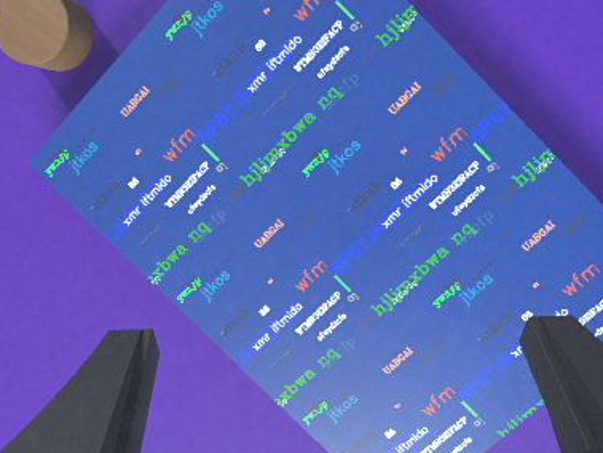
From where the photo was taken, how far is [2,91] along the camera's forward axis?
0.731 ft

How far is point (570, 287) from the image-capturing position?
0.198 metres

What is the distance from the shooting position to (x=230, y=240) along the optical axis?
204 mm

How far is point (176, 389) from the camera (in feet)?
0.783

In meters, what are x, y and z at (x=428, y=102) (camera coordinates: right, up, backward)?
(0.044, 0.043, -0.191)

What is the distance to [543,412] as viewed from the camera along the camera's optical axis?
0.228m

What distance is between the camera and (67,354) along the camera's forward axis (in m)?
0.240

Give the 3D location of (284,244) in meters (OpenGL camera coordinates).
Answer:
(-0.006, -0.007, -0.203)

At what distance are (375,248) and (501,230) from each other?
0.045 metres

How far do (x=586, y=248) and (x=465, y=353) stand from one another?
5.7 cm

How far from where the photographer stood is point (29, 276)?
9.25 inches

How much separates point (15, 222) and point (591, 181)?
23.5cm

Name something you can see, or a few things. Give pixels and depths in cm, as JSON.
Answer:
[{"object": "cylinder", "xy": [40, 26], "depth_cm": 19.7}, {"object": "book", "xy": [345, 206], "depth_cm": 19.9}]

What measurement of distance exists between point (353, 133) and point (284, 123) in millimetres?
25

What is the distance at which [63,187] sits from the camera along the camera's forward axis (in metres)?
0.205
